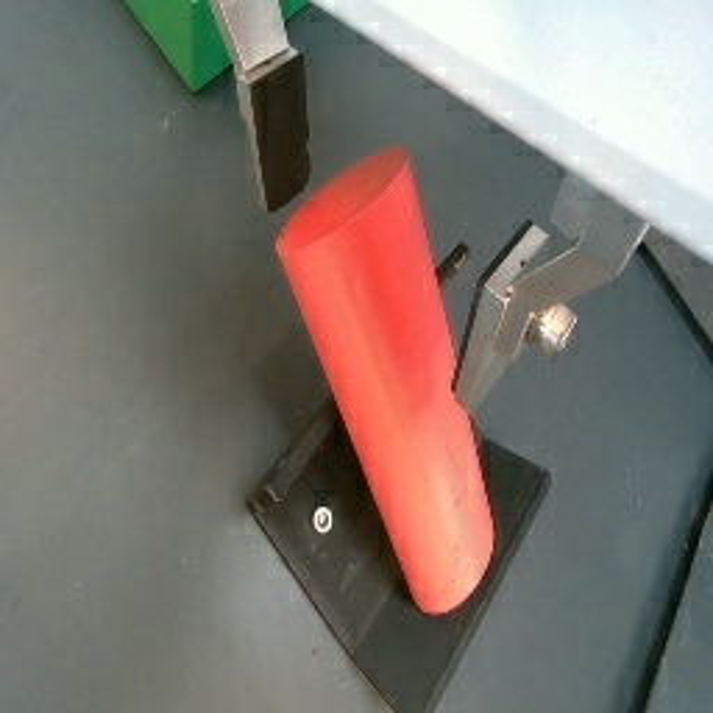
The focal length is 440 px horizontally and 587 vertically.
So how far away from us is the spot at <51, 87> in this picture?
It's roughly 228 millimetres from the lens.
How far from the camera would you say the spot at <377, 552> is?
It's 224 millimetres away.
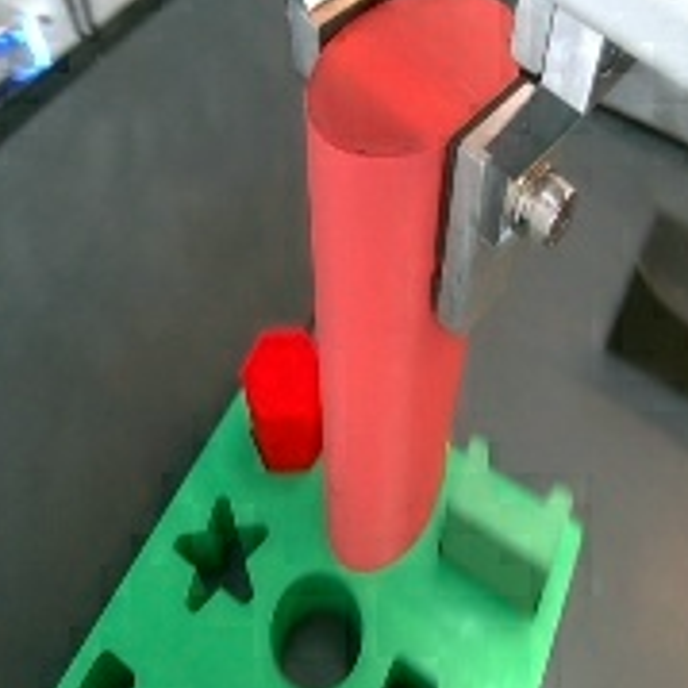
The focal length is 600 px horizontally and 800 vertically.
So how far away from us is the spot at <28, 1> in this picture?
It's roughly 580 millimetres from the lens.
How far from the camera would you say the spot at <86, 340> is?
It's 395 millimetres away.
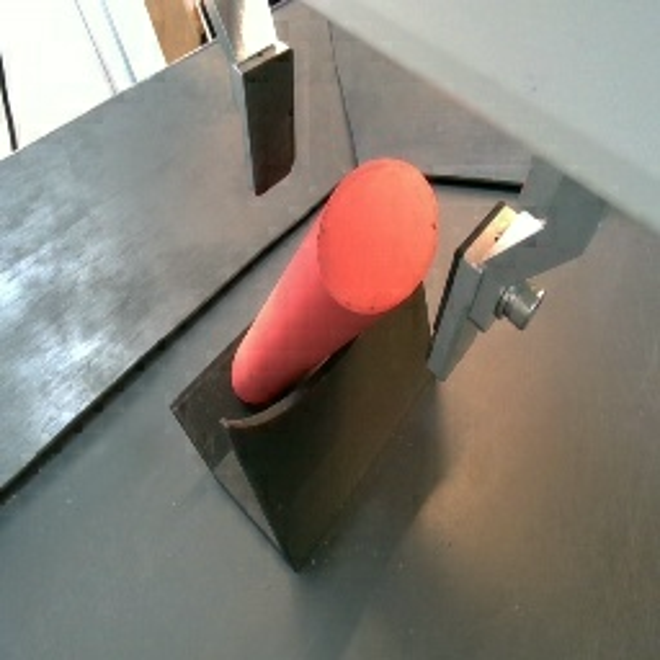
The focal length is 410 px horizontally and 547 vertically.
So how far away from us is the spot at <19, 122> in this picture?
It's roughly 454 millimetres from the lens.
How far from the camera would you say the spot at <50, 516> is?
It's 273 millimetres away.
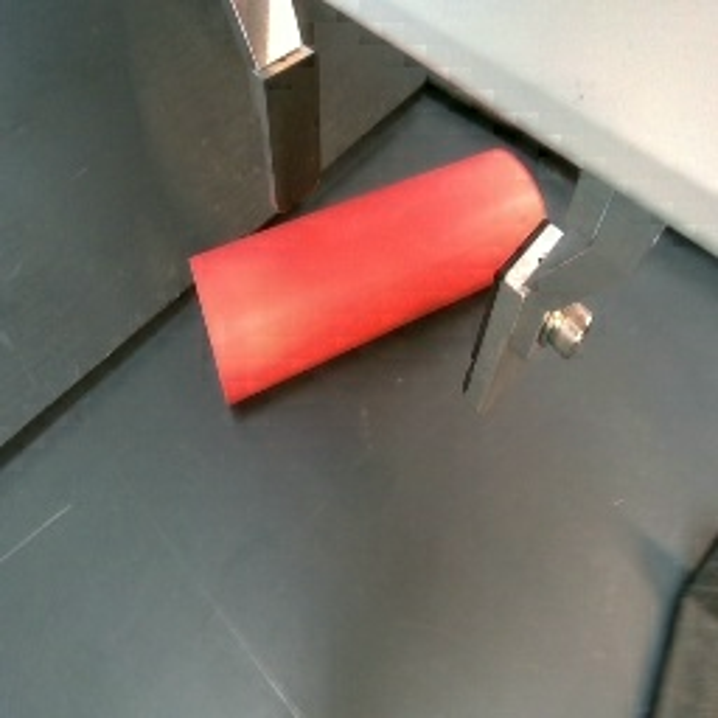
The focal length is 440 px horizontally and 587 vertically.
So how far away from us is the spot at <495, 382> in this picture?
It's roughly 125 millimetres from the lens.
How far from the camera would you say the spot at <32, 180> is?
It's 163 millimetres away.
